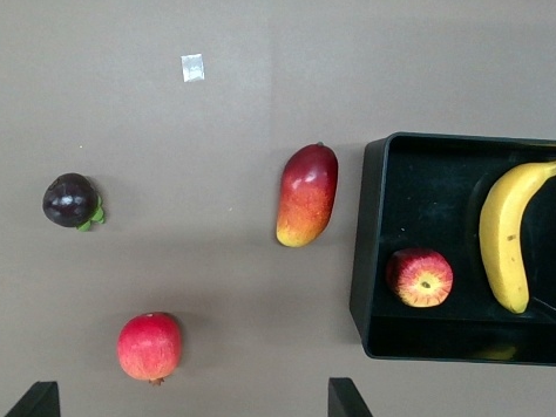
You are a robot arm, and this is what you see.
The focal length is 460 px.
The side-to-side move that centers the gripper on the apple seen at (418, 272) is twenty-three centimetres right.
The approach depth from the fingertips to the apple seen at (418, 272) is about thirty-four centimetres.
